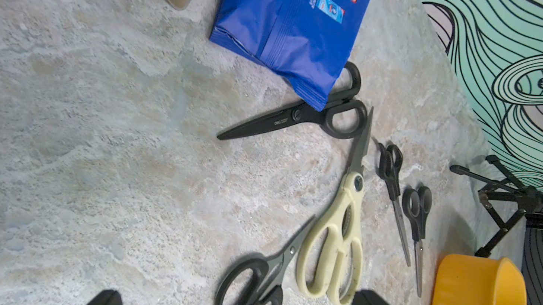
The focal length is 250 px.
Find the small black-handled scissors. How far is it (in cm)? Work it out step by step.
Position in the image: (416, 199)
Edge pixels: (417, 190), (417, 293)
Apparent span = 293 - 190 = 103 px
Physical span ≈ 13.0 cm
Distance from the camera = focal length × physical span / apparent span = 250 × 13.0 / 103 = 31.6 cm
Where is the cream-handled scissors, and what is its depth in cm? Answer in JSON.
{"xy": [341, 218], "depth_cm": 23.9}
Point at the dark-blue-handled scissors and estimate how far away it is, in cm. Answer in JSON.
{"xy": [262, 292], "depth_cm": 19.6}
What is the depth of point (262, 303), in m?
0.19
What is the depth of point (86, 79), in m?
0.14
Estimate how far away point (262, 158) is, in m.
0.20
